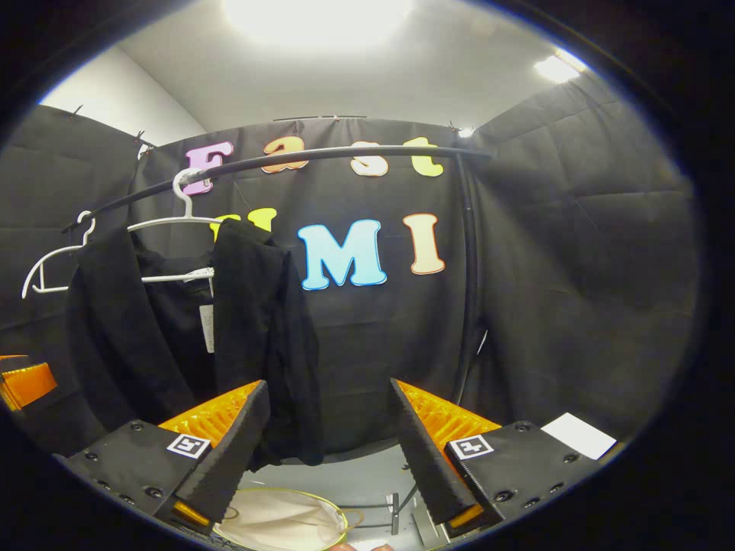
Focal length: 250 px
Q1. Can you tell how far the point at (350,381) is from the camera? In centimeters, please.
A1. 98.1 centimeters.

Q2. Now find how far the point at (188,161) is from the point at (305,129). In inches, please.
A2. 25.7 inches.

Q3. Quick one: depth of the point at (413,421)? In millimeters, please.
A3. 92 millimeters.

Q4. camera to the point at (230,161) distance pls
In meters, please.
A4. 0.943 meters.

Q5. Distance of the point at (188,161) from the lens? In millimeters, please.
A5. 891 millimeters.

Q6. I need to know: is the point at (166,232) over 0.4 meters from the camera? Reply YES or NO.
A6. YES.

